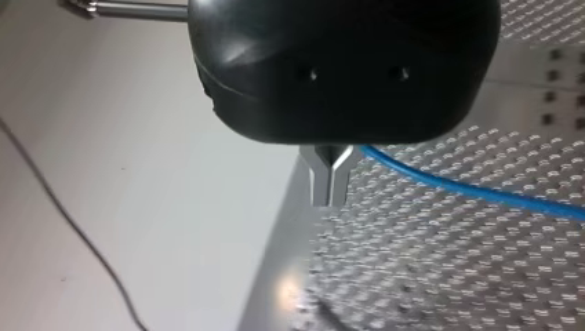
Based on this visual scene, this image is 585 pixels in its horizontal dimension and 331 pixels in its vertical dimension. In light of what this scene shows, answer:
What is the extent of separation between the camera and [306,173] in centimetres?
48.6

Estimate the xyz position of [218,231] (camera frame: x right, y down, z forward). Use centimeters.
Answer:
(-9.0, 6.0, 48.1)

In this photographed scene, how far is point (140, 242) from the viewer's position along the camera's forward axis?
1.646ft

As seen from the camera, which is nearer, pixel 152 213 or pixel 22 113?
pixel 152 213

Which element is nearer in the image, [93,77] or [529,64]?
[529,64]

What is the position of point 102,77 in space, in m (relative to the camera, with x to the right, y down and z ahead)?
(-0.304, -0.157, 0.658)

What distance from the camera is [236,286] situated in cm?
44.4

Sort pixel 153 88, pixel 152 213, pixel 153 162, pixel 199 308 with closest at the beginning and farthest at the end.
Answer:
pixel 199 308 → pixel 152 213 → pixel 153 162 → pixel 153 88

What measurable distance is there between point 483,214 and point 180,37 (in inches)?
20.02

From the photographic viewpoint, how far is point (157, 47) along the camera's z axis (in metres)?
0.66

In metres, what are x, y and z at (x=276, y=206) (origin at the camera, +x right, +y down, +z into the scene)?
(-0.024, 0.032, 0.480)

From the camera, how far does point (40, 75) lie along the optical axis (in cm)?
70.1

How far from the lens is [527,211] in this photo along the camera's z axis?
1.333 ft

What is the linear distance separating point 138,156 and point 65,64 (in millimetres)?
269

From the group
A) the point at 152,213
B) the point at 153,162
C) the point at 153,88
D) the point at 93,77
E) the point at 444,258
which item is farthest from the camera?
the point at 93,77

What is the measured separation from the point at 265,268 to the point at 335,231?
0.277 ft

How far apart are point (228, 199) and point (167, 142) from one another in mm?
138

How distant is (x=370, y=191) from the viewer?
0.46 metres

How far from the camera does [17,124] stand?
660 mm

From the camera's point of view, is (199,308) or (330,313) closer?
(330,313)

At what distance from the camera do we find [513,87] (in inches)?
18.59

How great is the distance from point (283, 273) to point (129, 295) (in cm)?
18.1

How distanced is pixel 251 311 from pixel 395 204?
7.27 inches
